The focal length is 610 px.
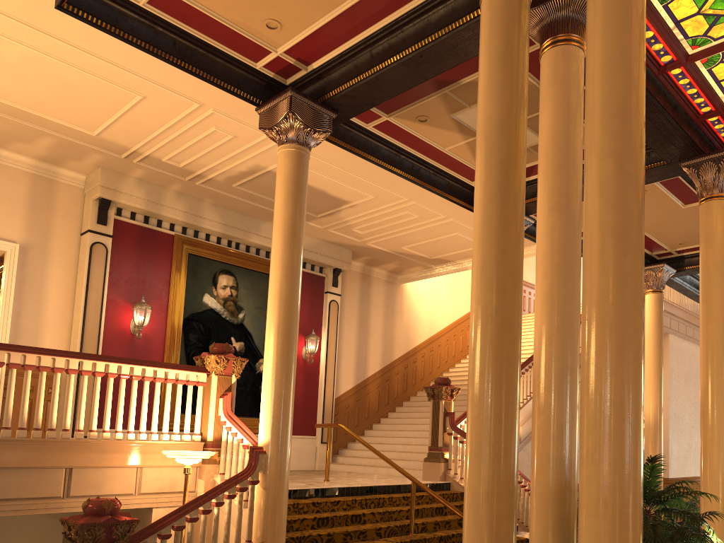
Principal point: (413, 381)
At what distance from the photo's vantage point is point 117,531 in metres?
5.17

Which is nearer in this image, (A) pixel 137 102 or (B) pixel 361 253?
(A) pixel 137 102

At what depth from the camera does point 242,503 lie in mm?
6255

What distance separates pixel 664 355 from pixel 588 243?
54.3 ft

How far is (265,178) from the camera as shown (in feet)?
32.4

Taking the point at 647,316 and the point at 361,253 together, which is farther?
the point at 361,253

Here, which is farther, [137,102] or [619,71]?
[137,102]

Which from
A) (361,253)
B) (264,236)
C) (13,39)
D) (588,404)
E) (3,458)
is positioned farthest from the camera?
(361,253)

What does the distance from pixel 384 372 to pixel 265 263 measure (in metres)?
4.18

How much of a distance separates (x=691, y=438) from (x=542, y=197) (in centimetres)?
1742

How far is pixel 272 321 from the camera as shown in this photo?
6597 mm

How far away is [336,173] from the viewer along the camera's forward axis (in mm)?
9624

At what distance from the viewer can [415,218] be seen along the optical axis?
11.4m

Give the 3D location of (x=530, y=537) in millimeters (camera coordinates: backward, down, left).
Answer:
(-4617, 1177, -919)

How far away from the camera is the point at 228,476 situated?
7.15m

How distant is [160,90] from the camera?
7437mm

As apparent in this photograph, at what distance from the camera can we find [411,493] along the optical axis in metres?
8.21

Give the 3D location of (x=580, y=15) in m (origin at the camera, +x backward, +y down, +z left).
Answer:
(-4.86, -2.90, -1.30)

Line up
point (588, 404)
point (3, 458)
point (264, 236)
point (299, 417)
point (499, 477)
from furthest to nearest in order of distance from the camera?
point (299, 417) → point (264, 236) → point (3, 458) → point (499, 477) → point (588, 404)

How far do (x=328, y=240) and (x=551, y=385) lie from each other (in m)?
9.23

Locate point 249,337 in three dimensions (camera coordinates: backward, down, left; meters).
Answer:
(-11.90, -0.84, 3.13)

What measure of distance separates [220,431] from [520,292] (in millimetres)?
4592

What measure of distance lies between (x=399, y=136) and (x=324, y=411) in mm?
6510
